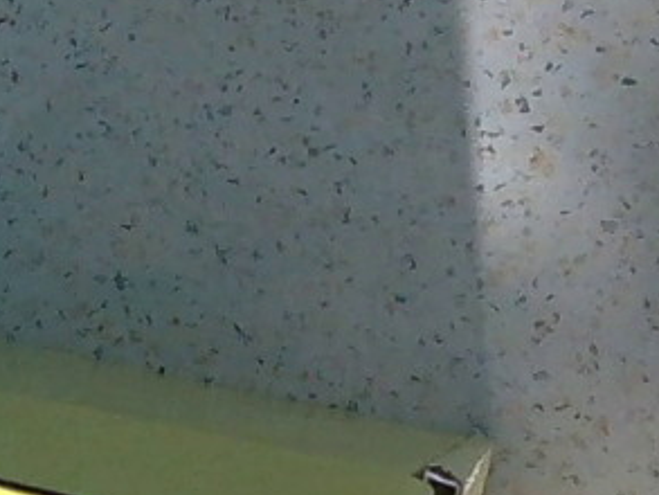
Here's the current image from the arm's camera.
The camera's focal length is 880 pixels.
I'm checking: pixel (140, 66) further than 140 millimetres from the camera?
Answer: Yes.
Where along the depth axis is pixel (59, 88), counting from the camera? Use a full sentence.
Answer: The camera depth at pixel (59, 88) is 271 millimetres.
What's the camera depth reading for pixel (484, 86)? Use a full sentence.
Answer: The camera is separated from pixel (484, 86) by 244 millimetres.
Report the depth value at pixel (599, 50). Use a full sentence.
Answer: Looking through the camera, pixel (599, 50) is about 240 millimetres away.
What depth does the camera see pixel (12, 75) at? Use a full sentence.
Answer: The estimated depth of pixel (12, 75) from the camera is 275 millimetres.
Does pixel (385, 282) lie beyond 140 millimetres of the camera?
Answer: Yes.
